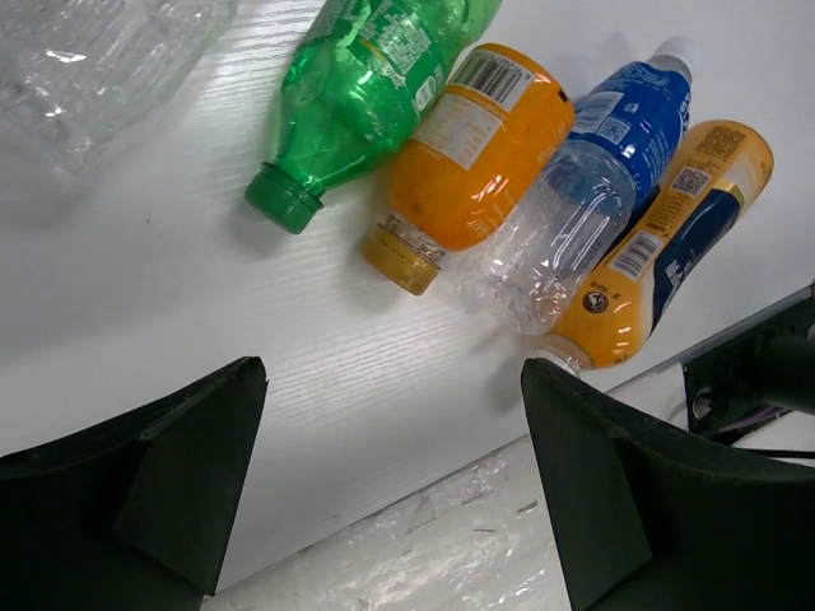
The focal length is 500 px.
- Suppose the green bottle located at column 375, row 60 is moved to where the orange bottle located at column 499, row 121 now sits. Which way does it go in the image, right or left?
(a) right
(b) left
- (a) right
- From the camera's view, which of the two is not the rightmost: the orange bottle located at column 499, row 121 or the green bottle located at column 375, row 60?
(a) the green bottle
(b) the orange bottle
- (a) the green bottle
